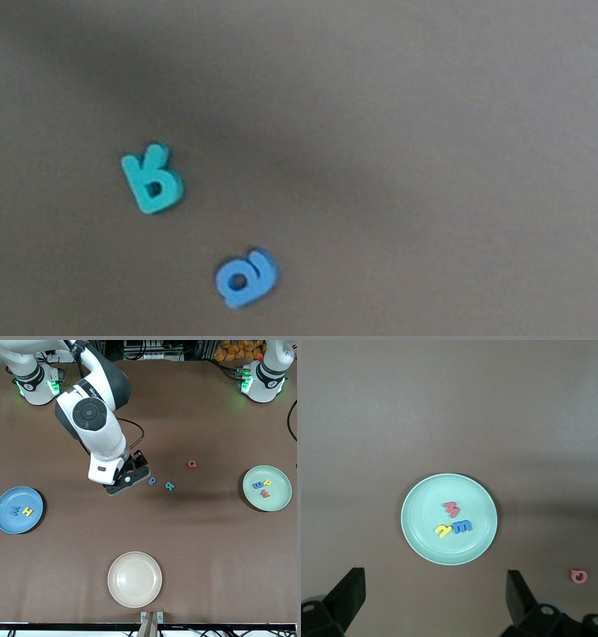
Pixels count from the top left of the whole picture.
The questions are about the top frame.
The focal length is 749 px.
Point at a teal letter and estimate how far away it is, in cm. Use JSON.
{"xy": [153, 178], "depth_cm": 40.9}
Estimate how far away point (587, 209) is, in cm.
39.2
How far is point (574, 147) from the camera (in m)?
0.390
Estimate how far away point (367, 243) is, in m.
0.406
